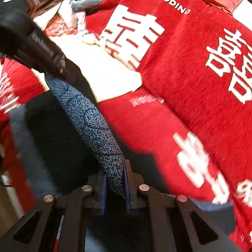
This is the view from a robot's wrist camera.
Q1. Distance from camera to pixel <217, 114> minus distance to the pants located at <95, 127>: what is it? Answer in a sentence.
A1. Subtracting the depth of the pants located at <95, 127> from that of pixel <217, 114> gives 21.0 centimeters.

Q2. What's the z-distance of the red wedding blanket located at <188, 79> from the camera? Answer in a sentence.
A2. Measured from the camera, the red wedding blanket located at <188, 79> is 36.1 centimeters away.

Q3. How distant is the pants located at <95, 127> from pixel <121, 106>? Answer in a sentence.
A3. distance from pixel <121, 106> to the pants located at <95, 127> is roughly 23.9 centimeters

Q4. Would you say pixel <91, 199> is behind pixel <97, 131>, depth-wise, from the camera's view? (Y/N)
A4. N

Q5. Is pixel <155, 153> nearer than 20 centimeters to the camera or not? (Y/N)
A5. N

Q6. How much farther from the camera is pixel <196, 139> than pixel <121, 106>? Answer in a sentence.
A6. How much farther pixel <196, 139> is than pixel <121, 106> from the camera: 6.1 centimeters.

